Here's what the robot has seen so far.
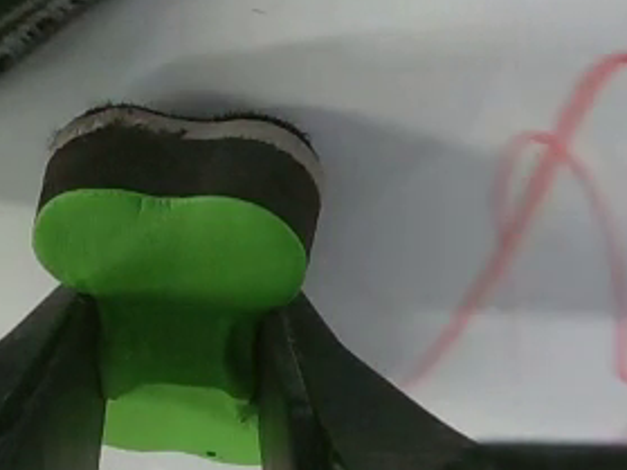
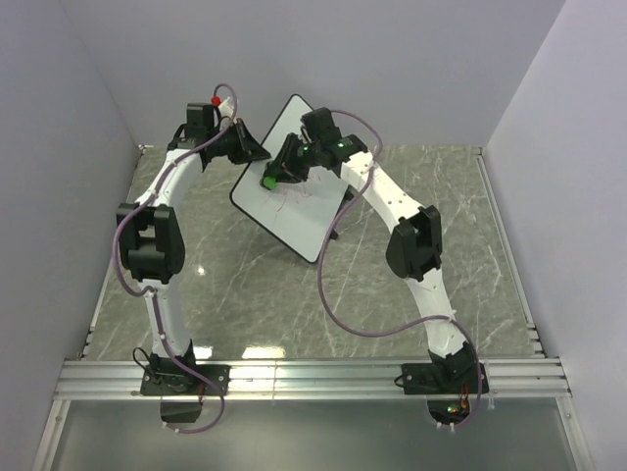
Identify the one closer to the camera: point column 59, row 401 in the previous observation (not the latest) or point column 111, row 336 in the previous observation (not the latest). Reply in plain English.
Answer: Of point column 59, row 401 in the previous observation (not the latest) and point column 111, row 336 in the previous observation (not the latest), nearest the camera position is point column 59, row 401 in the previous observation (not the latest).
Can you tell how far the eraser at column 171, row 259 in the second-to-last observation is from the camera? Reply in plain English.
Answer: From where the picture was taken, the eraser at column 171, row 259 in the second-to-last observation is about 4.4 inches away.
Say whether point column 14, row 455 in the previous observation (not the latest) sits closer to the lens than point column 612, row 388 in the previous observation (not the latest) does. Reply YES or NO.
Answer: YES
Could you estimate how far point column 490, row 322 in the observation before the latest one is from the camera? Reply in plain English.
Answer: Relative to the camera, point column 490, row 322 in the observation before the latest one sits at a depth of 6.3 inches.
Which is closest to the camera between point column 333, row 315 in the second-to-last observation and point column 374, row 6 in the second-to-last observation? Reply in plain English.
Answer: Weighing point column 333, row 315 in the second-to-last observation against point column 374, row 6 in the second-to-last observation for camera distance, the nearer is point column 374, row 6 in the second-to-last observation.
